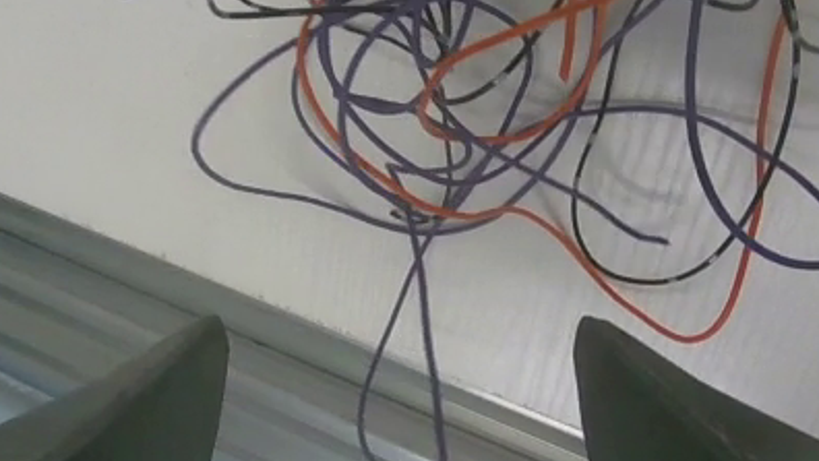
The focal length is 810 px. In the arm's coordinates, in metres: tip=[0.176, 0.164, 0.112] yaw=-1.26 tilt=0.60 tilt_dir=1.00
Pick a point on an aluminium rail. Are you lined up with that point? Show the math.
Aluminium rail: at (46, 259)
Going straight down, the gripper lands at: (540, 171)
Error right in the image ~ -0.215 m
Error up in the image ~ -0.071 m
Image right, in the arm's axes = (cos(yaw), sin(yaw)) = (cos(-1.26), sin(-1.26)) = (0.306, -0.952)
Image up, in the arm's axes = (-sin(yaw), cos(yaw)) = (0.952, 0.306)
Move = error right * image right + error up * image up = -0.215 * (0.306, -0.952) + (-0.071) * (0.952, 0.306) = (-0.133, 0.183) m
Target = tip + move = (0.176, 0.164) + (-0.133, 0.183) = (0.043, 0.347) m
Length of the move = sqrt((-0.133)**2 + 0.183**2) = 0.226 m
Lined up (within 0.02 m)? 0.226 >= 0.02, so no
